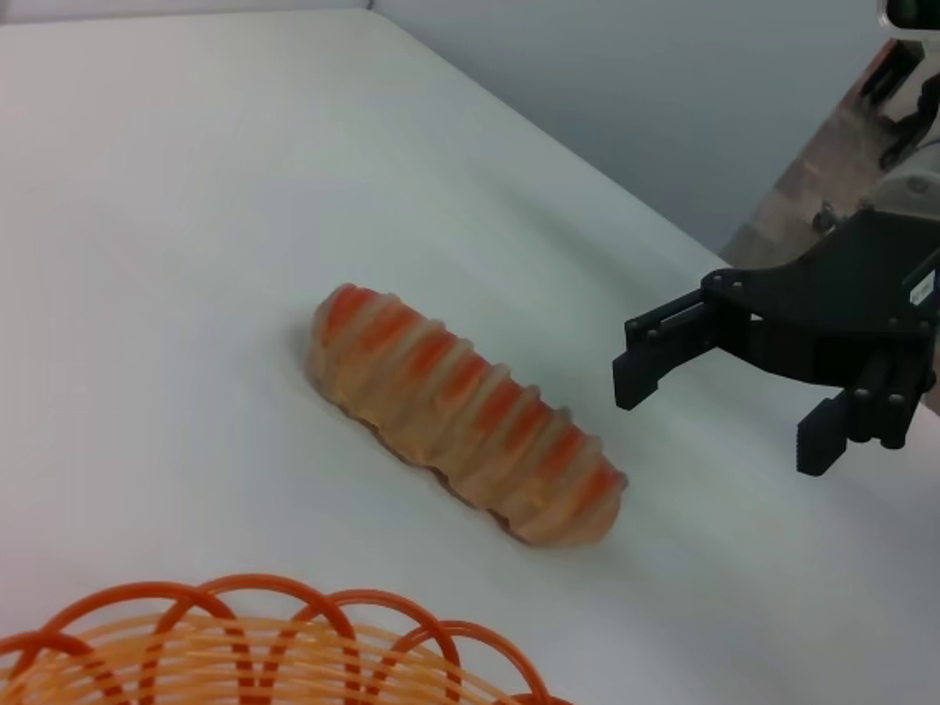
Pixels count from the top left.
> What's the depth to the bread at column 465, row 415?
36.8 cm
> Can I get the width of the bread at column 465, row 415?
4.9 cm
